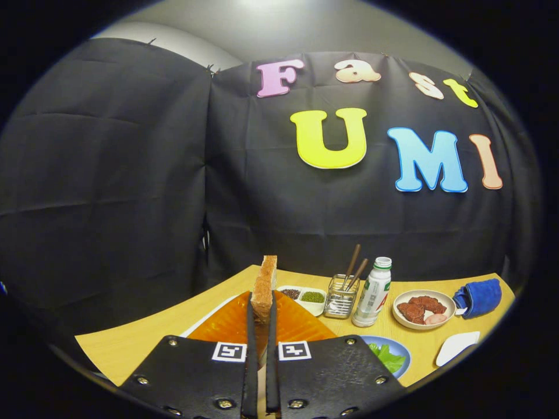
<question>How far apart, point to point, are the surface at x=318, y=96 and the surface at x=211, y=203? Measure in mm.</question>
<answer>approximately 805 mm</answer>
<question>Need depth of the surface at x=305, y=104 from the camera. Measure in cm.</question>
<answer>approximately 73.6 cm</answer>
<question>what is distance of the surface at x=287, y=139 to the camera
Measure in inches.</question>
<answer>approximately 30.2 in</answer>
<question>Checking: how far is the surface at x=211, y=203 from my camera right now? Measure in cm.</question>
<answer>approximately 93.2 cm</answer>
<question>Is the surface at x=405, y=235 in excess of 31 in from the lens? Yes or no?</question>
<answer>no</answer>
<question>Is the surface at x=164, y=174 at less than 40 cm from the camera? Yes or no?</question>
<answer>no</answer>
